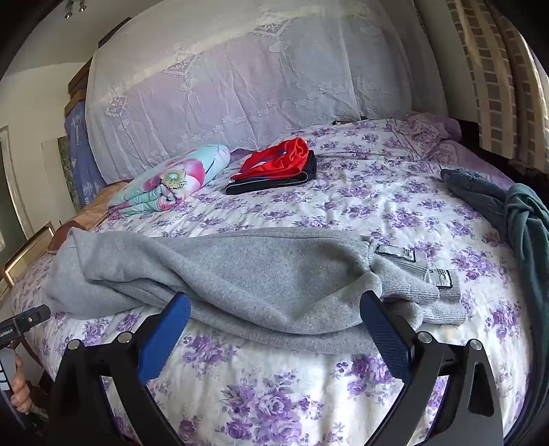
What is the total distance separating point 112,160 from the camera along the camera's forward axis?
3.012 feet

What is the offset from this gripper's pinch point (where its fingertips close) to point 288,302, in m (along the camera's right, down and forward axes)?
(0.012, 0.033, 0.077)

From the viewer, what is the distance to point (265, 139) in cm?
84.7

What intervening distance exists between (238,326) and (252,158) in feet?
2.02

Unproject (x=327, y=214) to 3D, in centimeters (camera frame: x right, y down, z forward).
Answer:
(9.8, -3.7, 38.7)

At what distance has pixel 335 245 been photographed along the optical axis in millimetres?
216

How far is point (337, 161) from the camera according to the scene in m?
0.62

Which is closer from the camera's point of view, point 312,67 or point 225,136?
point 312,67

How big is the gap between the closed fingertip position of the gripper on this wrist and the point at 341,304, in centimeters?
6.2

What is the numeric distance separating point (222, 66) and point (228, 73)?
5.2 cm

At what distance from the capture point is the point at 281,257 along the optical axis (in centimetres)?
24.8

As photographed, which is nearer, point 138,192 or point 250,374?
point 250,374

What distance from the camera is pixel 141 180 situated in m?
0.67

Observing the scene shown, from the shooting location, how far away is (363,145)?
0.65 metres

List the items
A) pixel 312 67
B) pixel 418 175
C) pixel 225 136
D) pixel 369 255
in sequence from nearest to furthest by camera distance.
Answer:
1. pixel 369 255
2. pixel 418 175
3. pixel 312 67
4. pixel 225 136

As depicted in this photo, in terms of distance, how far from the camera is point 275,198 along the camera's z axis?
1.639 feet

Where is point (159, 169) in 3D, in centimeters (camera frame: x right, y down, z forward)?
(-47.1, -25.9, 73.1)

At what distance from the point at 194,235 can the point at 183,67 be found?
2.796ft

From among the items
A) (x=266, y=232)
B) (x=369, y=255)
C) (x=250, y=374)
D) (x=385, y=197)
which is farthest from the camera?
(x=385, y=197)

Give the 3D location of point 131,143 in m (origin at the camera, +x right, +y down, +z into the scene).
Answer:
(-0.792, -0.493, 0.880)

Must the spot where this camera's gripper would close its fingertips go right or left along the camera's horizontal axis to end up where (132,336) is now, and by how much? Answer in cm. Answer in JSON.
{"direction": "left", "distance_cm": 5.9}

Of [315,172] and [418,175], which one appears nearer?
[418,175]

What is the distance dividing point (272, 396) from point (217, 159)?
83.0cm

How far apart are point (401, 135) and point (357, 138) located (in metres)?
0.18

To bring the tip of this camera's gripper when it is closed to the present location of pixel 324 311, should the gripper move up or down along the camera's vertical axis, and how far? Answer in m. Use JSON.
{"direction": "down", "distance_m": 0.025}

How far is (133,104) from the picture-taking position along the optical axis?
29.62 inches

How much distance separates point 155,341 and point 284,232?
8.24 inches
